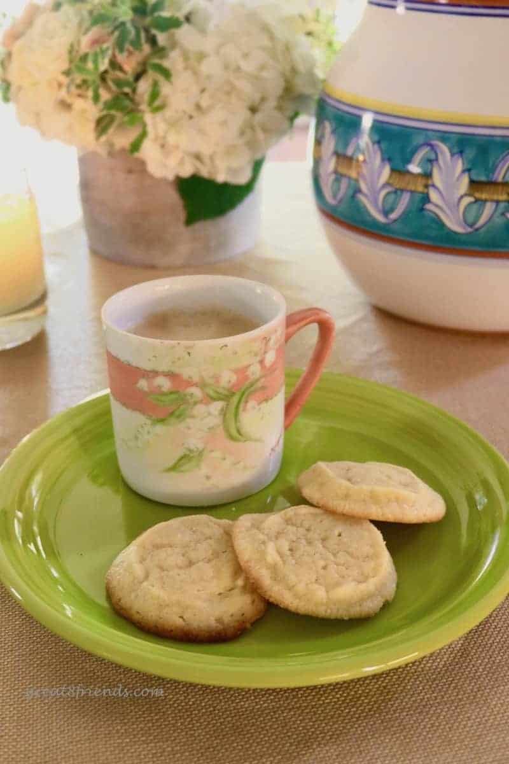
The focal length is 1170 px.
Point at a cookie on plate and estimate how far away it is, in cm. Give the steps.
Position in the image: (317, 561)
Opposite edges: (233, 537), (394, 586)
Size in pixels = √((394 − 233)² + (586 − 537)²) = 168 px
Actual size ≈ 6.7 cm
Depth = focal length × actual size ÷ size in pixels = 1170 × 6.7 ÷ 168 = 46.7 cm
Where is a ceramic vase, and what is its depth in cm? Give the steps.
Position in the image: (156, 218)
Opposite edges: (81, 195), (251, 247)
Size in pixels = √((251 − 81)² + (247 − 195)²) = 178 px
Actual size ≈ 12.2 cm
Depth = focal length × actual size ÷ size in pixels = 1170 × 12.2 ÷ 178 = 80.2 cm
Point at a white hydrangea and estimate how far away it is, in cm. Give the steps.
Position in the image: (228, 95)
Opposite edges: (160, 176), (287, 27)
Size in pixels = √((287 − 160)² + (176 − 27)²) = 196 px
Actual size ≈ 12.3 cm
Depth = focal length × actual size ÷ size in pixels = 1170 × 12.3 ÷ 196 = 73.4 cm
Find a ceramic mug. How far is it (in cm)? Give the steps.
Position in the image: (205, 390)
Opposite edges: (167, 503), (240, 278)
Size in pixels = √((240 − 167)² + (503 − 278)²) = 237 px
Actual size ≈ 10.6 cm
Depth = focal length × actual size ÷ size in pixels = 1170 × 10.6 ÷ 237 = 52.3 cm
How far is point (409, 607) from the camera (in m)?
0.469
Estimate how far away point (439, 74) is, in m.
0.620
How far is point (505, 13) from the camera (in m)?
0.609
